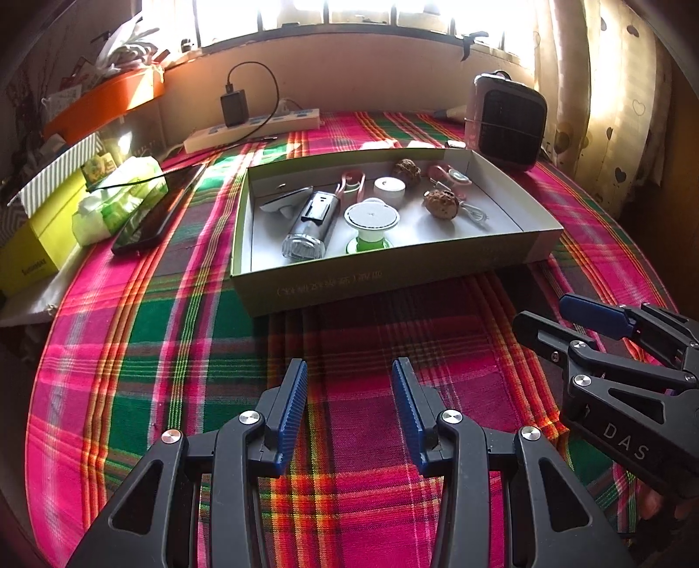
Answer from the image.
Input: the camera and point (x=210, y=305) less than 40 cm apart? (yes/no)
Output: Yes.
Input: Guess how far point (x=188, y=374) is from the lens.
Output: 13.2 cm.
Input: Say the depth of point (x=313, y=364).
Output: 13.8 cm.
Input: I'd like the distance from the camera to point (x=368, y=286).
Output: 15.7 cm.
Input: What's the z-distance of point (x=524, y=219) from the camera?
Output: 20.3 cm.
Input: How far does point (x=415, y=445) lie from the point of view of this shot?
Output: 7.3 cm.
Input: What's the camera depth reading for point (x=321, y=389)?
Output: 12.9 cm.
